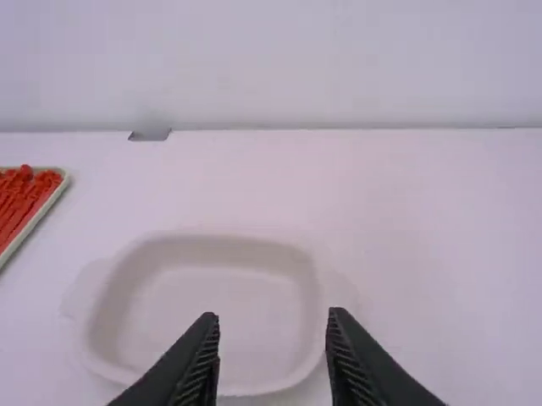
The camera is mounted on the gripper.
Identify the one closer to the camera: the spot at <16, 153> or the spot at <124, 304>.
the spot at <124, 304>
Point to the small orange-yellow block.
not in this picture
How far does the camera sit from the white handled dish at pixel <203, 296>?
about 31.4 cm
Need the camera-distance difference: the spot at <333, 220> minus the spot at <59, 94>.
about -15.5 cm
